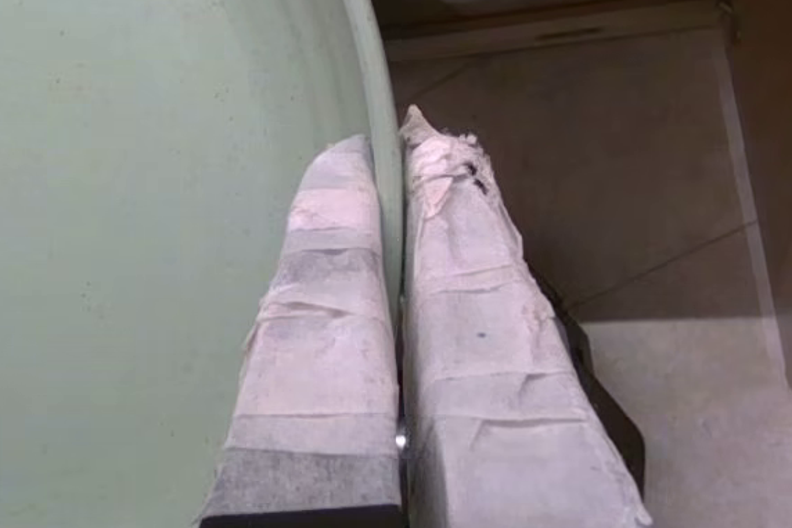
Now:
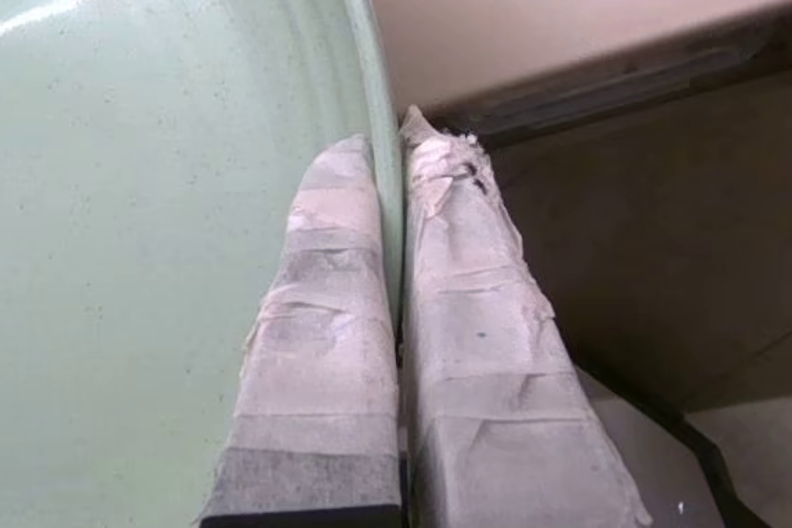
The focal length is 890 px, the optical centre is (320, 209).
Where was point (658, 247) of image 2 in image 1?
[565, 162]
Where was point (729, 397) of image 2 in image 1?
[605, 312]
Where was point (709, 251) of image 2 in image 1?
[611, 172]
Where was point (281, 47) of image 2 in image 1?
moved
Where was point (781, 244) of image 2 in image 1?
[678, 174]
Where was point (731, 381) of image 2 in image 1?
[610, 299]
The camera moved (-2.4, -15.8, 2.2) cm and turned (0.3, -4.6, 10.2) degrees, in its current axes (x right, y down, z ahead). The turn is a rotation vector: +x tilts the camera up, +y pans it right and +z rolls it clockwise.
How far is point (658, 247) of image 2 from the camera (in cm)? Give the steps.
Same point in image 1: (565, 162)
Lens distortion: small
Without the rotation = (565, 162) rotated by (-0.3, 4.6, -10.2) degrees = (631, 115)
Parallax in y = 115 - 247 = -132 px
Pixels from centre = 115 - 209 = -94 px
Depth = (focal length × move down - pixels from centre × move ahead) / parallax = (890 × (-15.8) - (-94) × 2.2) / (-132) = (-14062 - (-206.8)) / (-132) = -13855.2 / (-132) = 105.0 cm
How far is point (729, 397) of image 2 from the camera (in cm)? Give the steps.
Same point in image 1: (605, 312)
Lens distortion: small
Without the rotation = (605, 312) rotated by (-0.3, 4.6, -10.2) degrees = (701, 260)
Parallax in y = 260 - 397 = -137 px
Pixels from centre = 260 - 209 = 51 px
Depth = (focal length × move down - pixels from centre × move ahead) / parallax = (890 × (-15.8) - 51 × 2.2) / (-137) = (-14062 - 112.2) / (-137) = -14174.2 / (-137) = 103.5 cm
